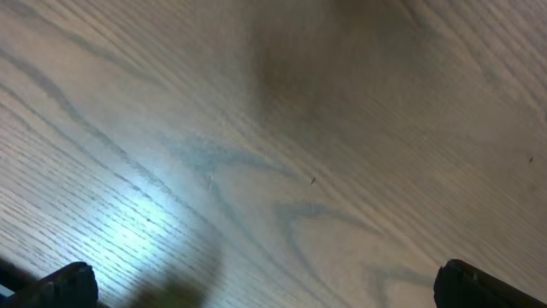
1. Let me know the depth of pixel 468,102.
1. 0.66 meters 2. 0.35 meters
2. 0.35 meters
2. Compute the norm of the vector from pixel 468,102 to pixel 134,198.
1. 0.56 meters 2. 0.11 meters 3. 0.33 meters 4. 0.19 meters
3. 0.33 meters
3. Quick check: how far is pixel 366,292 from pixel 163,207?
1. 0.04 meters 2. 0.10 meters 3. 0.21 meters
3. 0.21 meters
4. Depth of pixel 409,194 from the viewer?
1. 0.12 meters 2. 0.07 meters 3. 0.21 meters 4. 0.35 meters
4. 0.35 meters
